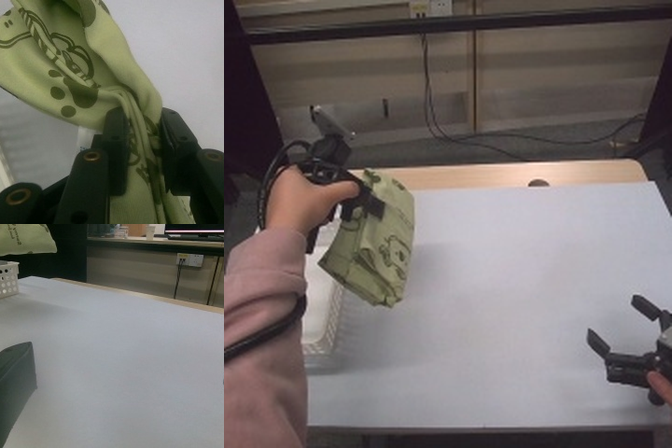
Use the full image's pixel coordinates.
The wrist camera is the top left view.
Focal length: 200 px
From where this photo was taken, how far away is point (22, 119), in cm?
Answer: approximately 27.1 cm
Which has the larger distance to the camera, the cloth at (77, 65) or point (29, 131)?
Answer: point (29, 131)
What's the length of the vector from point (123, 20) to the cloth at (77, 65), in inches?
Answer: approximately 10.0 in
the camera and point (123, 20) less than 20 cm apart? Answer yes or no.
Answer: no
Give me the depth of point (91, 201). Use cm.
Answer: approximately 5.3 cm
